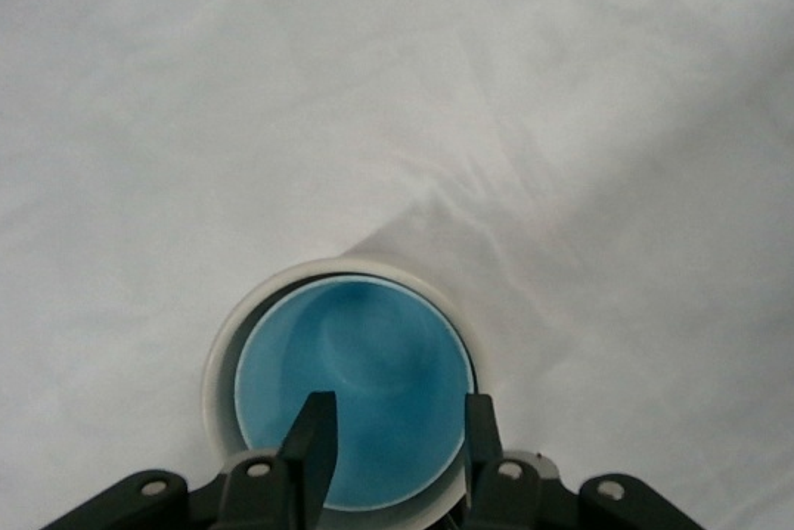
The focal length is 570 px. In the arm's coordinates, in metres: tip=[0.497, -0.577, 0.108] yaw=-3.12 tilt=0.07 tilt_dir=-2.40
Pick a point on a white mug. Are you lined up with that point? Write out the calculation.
White mug: pixel (223, 362)
Where the gripper would land: (400, 371)
Offset right in the picture: about -0.056 m
Offset up in the picture: about 0.022 m
Picture right, in the arm's axes = (cos(yaw), sin(yaw)) = (cos(-3.12), sin(-3.12)) = (-1.000, -0.022)
Picture up, in the arm's axes = (-sin(yaw), cos(yaw)) = (0.022, -1.000)
Move = offset right * picture right + offset up * picture up = -0.056 * (-1.000, -0.022) + 0.022 * (0.022, -1.000) = (0.056, -0.021) m
Goal = tip + move = (0.497, -0.577) + (0.056, -0.021) = (0.553, -0.598) m
Length of the move = sqrt(0.056^2 + (-0.021)^2) = 0.060 m
Lined up (within 0.02 m)? 0.060 >= 0.02, so no
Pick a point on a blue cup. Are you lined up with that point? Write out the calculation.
Blue cup: pixel (356, 384)
Where the gripper would land: (400, 371)
Offset right in the picture: about -0.020 m
Offset up in the picture: about -0.006 m
Picture right, in the arm's axes = (cos(yaw), sin(yaw)) = (cos(-3.12), sin(-3.12)) = (-1.000, -0.022)
Picture up, in the arm's axes = (-sin(yaw), cos(yaw)) = (0.022, -1.000)
Move = offset right * picture right + offset up * picture up = -0.020 * (-1.000, -0.022) + (-0.006) * (0.022, -1.000) = (0.020, 0.006) m
Goal = tip + move = (0.497, -0.577) + (0.020, 0.006) = (0.517, -0.571) m
Length of the move = sqrt(0.020^2 + 0.006^2) = 0.021 m
Lined up (within 0.02 m)? 0.021 >= 0.02, so no
